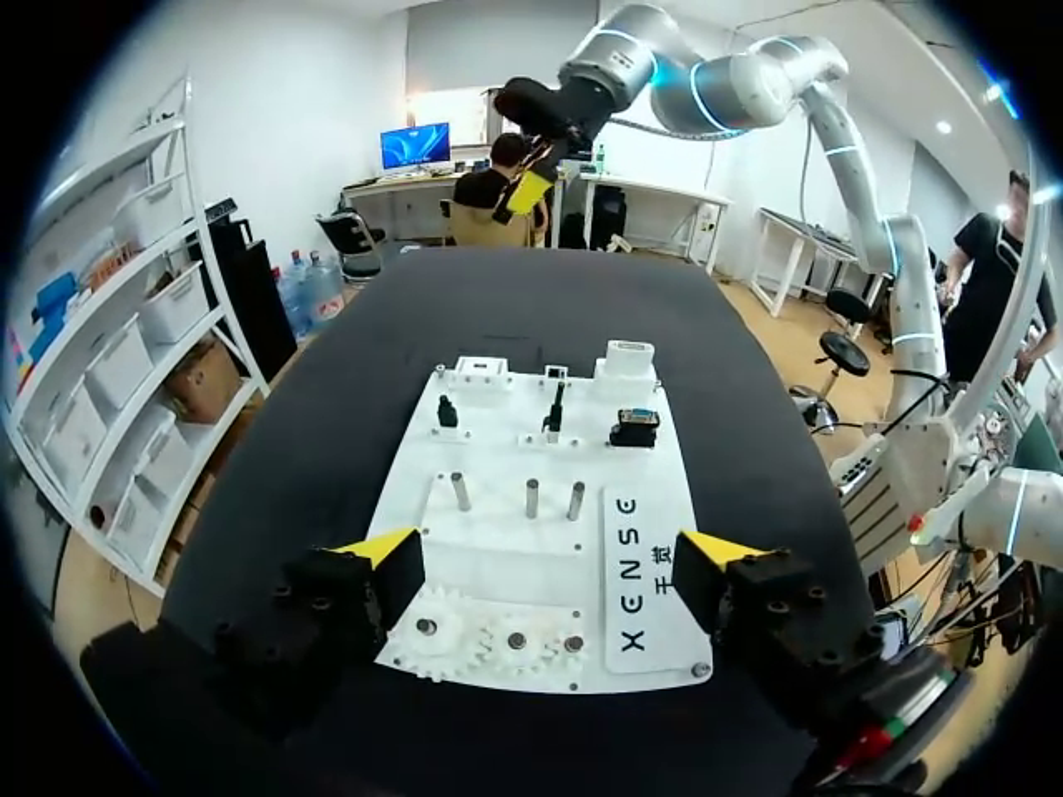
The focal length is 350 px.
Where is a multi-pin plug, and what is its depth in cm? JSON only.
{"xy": [631, 429], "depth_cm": 28.7}
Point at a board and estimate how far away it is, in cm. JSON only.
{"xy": [500, 435], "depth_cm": 31.5}
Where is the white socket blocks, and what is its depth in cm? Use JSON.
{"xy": [630, 356], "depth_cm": 32.7}
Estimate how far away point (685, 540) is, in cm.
10.0
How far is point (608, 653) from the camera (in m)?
0.179
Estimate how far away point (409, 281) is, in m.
0.591
